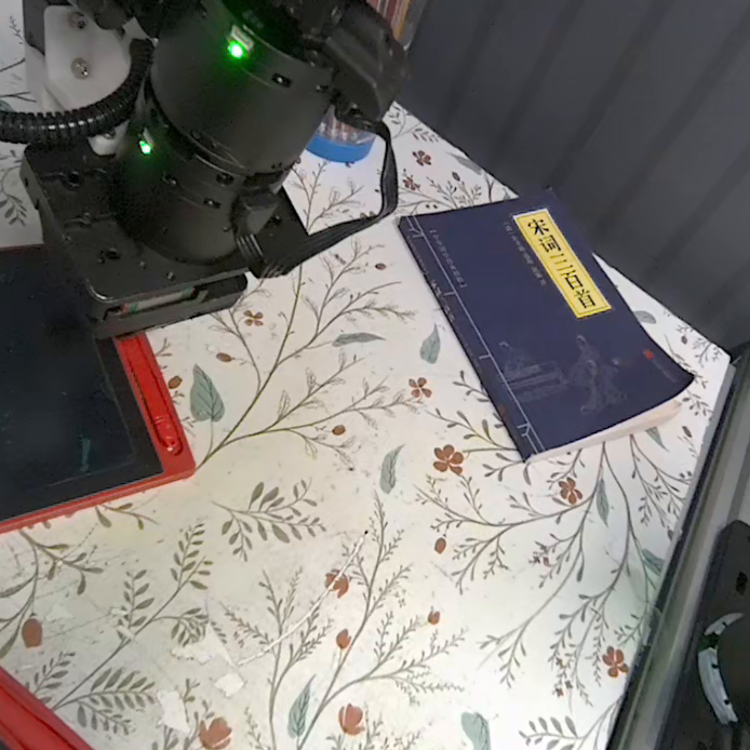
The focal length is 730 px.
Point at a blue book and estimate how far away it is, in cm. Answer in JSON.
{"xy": [579, 380], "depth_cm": 46.1}
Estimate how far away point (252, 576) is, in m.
0.327
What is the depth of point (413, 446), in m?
0.401
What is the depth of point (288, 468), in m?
0.365
